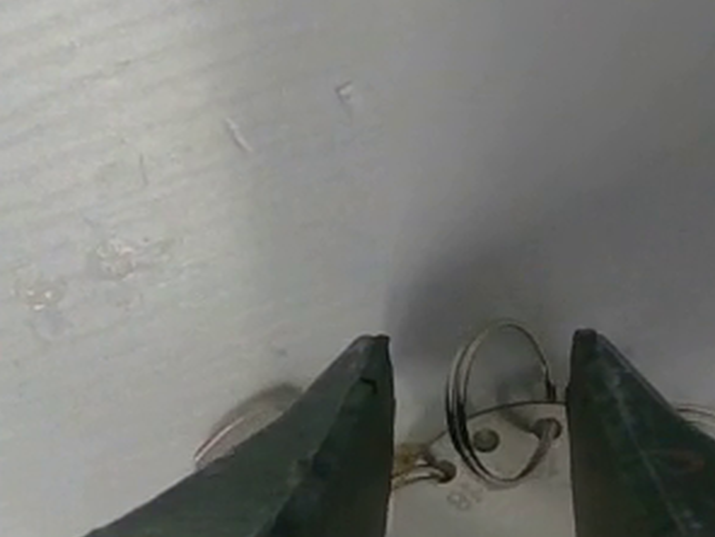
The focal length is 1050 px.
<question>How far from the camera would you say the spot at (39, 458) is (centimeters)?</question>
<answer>17.5 centimeters.</answer>
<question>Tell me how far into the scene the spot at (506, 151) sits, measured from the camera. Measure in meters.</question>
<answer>0.144 meters.</answer>
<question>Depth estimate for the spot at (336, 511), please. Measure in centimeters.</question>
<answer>8.6 centimeters.</answer>
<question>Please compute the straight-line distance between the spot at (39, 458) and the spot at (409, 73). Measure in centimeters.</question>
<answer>8.7 centimeters.</answer>
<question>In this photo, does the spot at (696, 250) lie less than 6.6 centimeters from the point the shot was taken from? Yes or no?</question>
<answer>No.</answer>
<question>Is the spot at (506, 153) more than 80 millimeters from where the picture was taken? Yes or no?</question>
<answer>Yes.</answer>
